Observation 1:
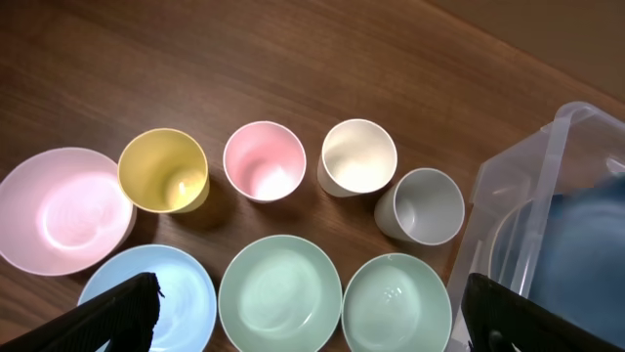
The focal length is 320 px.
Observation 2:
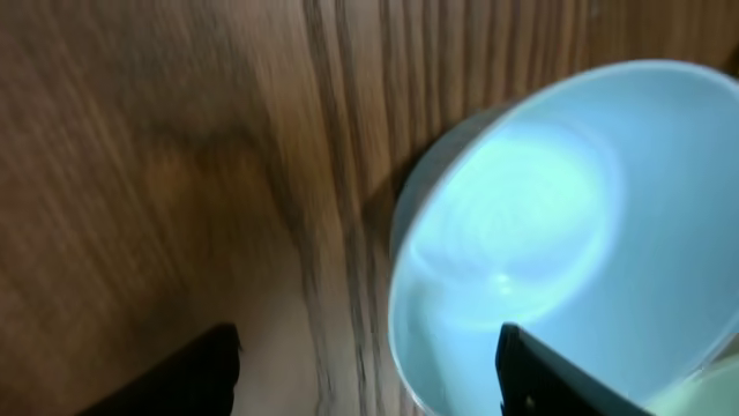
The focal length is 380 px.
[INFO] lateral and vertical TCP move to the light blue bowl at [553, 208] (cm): 7.4 to the right, 0.7 up
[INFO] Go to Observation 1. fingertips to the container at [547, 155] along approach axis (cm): 20.2
